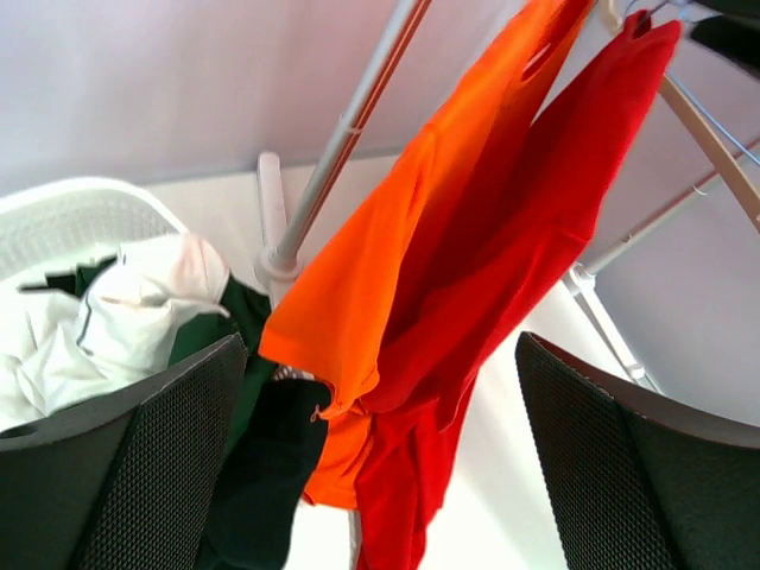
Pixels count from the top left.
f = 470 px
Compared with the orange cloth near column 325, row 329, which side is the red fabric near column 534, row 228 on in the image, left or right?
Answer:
right
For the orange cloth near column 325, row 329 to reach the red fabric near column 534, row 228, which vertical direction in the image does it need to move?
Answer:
up
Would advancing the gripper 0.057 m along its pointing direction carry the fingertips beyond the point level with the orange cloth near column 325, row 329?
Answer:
no
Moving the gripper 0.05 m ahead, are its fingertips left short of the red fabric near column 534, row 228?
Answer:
yes
